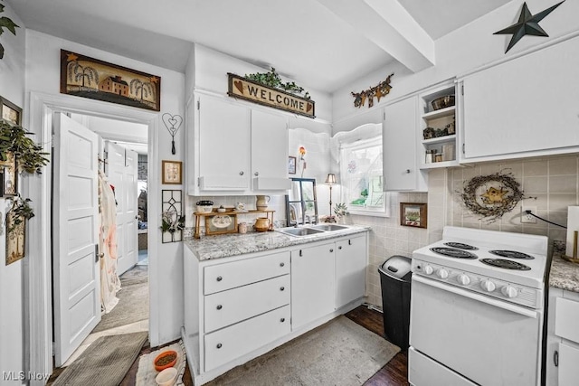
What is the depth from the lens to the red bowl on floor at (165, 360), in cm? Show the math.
Edge pixels: (153, 364), (177, 355)
True span across the view ≈ 20.7 cm
Span in the image = √((177 - 153)² + (364 - 355)²) = 26 px
Focal length ≈ 230 px
Distance = focal length · true span / span in the image = 230 · 20.7 / 26 = 183.1 cm
